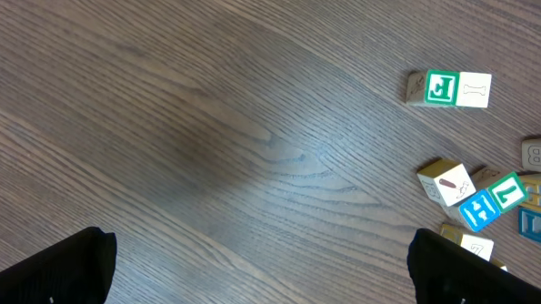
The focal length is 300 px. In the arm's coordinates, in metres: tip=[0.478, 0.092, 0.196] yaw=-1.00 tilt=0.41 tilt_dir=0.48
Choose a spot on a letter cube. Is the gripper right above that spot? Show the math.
Letter cube: at (445, 177)
Spot straight below the gripper: (242, 165)
Gap right in the picture ≈ 0.187 m
Gap up in the picture ≈ -0.006 m
Picture right, in the arm's axes = (cos(yaw), sin(yaw)) = (cos(-1.00), sin(-1.00)) = (0.540, -0.841)
Picture up, in the arm's axes = (-sin(yaw), cos(yaw)) = (0.841, 0.540)
Move = gap right · picture right + gap up · picture up = 0.187 · (0.540, -0.841) + (-0.006) · (0.841, 0.540) = (0.096, -0.161) m
Goal = tip + move = (0.478, 0.092) + (0.096, -0.161) = (0.574, -0.069) m
Distance to move = √(0.096² + (-0.161)²) = 0.187 m
Lined up (within 0.02 m)? 0.187 ≥ 0.02, so no
